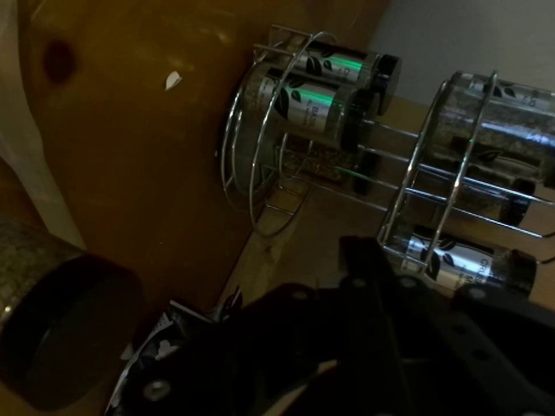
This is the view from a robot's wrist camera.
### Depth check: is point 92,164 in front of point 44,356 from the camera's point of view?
no

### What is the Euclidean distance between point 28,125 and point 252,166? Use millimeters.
161 millimetres

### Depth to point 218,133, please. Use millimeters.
321 millimetres

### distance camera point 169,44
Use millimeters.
240 millimetres

